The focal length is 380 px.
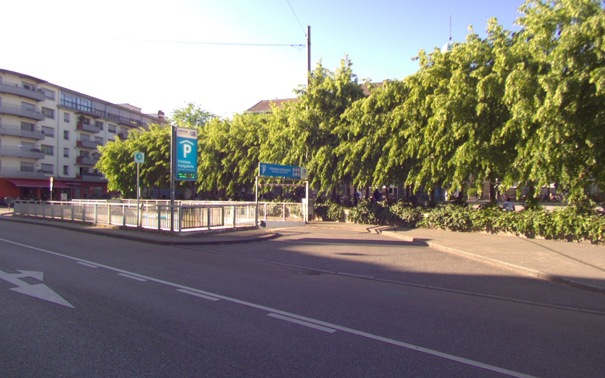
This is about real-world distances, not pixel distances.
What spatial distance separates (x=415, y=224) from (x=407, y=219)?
357 mm

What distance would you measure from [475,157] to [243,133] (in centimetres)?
1798

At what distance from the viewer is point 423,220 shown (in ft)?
54.1

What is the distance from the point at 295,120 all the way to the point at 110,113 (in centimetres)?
6269

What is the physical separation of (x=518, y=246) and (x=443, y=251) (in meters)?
2.09

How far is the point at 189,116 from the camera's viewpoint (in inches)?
2053

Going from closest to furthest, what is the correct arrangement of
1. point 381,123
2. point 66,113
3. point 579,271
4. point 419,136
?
point 579,271
point 419,136
point 381,123
point 66,113

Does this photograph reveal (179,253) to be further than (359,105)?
No

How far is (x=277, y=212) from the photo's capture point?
24.9m

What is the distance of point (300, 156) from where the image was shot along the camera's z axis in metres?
21.9

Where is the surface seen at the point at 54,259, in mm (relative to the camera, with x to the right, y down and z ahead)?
(-5878, 1636, 8796)

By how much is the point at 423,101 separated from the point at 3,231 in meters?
18.8

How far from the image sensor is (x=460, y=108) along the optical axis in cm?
1390

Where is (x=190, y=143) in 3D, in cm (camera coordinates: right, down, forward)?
(-441, -173, 1483)

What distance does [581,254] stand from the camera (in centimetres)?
995

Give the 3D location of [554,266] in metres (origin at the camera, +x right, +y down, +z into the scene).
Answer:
(5.29, 1.58, 8.43)

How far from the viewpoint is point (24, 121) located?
53.1m

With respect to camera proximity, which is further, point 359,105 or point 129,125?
point 129,125

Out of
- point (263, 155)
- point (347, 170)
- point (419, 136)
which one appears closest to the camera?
point (419, 136)

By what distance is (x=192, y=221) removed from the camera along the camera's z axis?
13857 millimetres

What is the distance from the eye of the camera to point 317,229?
1869cm

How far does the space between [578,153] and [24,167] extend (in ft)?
210

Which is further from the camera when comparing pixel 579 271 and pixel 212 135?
pixel 212 135
